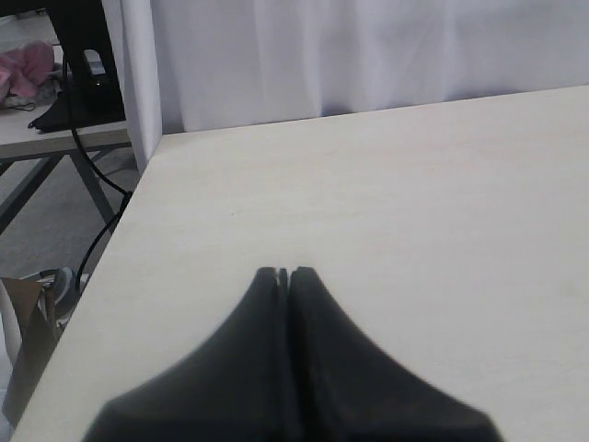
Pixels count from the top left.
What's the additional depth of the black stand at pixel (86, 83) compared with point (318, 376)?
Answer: 70.7 centimeters
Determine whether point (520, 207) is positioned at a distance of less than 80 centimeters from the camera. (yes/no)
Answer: yes
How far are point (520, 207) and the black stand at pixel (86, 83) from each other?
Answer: 68.9 centimeters
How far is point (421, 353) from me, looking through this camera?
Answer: 32.3 centimeters
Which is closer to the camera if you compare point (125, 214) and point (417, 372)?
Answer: point (417, 372)
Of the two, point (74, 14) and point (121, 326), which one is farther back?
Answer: point (74, 14)
